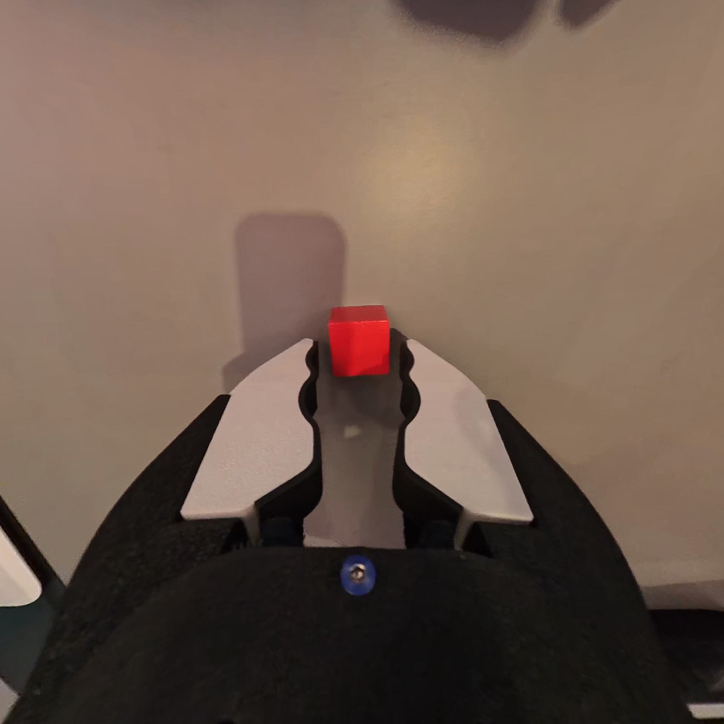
Query: Looking at this photo, is the surface at (x=533, y=343) or the surface at (x=385, y=227) farther from where the picture was taken?
Result: The surface at (x=533, y=343)
Query: From where this photo was taken, how far away is the surface at (x=530, y=192)?
Result: 0.129 metres
Query: For the surface at (x=655, y=440) and the surface at (x=52, y=110), whose distance to the camera is larger?
Result: The surface at (x=655, y=440)
Query: Kindly provide the distance between the surface at (x=52, y=110) and the surface at (x=655, y=440).
Result: 0.336 metres
Query: What is the depth value of the surface at (x=431, y=108)?
Result: 0.116 metres
Query: How far into the scene is the surface at (x=602, y=227), counting from the camera?
Result: 0.135 metres
Query: I'd like to know the distance between the surface at (x=431, y=108) and the surface at (x=530, y=192).
Result: 0.053 metres
